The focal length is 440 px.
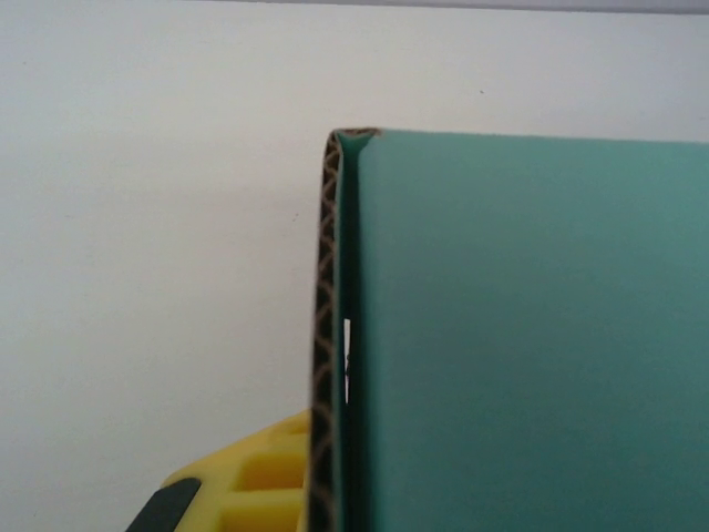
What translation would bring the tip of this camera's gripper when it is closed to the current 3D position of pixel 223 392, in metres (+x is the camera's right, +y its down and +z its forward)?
(-0.057, 0.020, 0.094)

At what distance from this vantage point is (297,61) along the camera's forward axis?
0.317 metres

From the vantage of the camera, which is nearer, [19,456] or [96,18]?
[19,456]

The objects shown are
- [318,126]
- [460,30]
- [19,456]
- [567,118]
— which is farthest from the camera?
[460,30]

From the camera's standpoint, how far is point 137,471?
0.167 meters

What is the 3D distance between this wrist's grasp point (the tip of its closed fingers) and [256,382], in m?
0.109

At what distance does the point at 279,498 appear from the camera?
60 millimetres

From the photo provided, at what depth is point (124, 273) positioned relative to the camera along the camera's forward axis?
210 mm

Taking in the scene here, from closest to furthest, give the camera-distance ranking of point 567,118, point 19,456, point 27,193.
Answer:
point 19,456
point 27,193
point 567,118

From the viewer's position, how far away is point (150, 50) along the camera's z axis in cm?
30.1

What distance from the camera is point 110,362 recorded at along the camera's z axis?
0.187 m

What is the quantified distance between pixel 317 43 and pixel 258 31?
0.046 meters

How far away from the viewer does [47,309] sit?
19.5 cm

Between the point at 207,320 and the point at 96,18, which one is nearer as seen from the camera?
the point at 207,320

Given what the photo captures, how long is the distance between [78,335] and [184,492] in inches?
6.40

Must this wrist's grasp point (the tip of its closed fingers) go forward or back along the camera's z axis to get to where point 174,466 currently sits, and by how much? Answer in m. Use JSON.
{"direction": "forward", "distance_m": 0.077}

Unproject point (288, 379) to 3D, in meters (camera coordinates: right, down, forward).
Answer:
(-0.028, 0.051, 0.195)

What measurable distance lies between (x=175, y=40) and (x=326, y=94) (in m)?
0.118

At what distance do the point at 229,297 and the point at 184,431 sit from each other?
0.063 metres

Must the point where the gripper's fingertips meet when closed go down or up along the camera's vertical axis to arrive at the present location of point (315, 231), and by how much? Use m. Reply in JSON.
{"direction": "up", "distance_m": 0.054}

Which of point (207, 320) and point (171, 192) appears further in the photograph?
point (171, 192)

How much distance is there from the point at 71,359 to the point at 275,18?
293 mm

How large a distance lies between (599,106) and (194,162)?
31.0cm

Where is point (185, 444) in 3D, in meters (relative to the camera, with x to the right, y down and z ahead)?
(-0.067, 0.072, 0.174)

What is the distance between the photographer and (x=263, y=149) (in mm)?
266

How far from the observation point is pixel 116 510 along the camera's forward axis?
160mm

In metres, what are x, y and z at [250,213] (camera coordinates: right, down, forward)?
(-0.055, -0.029, 0.239)
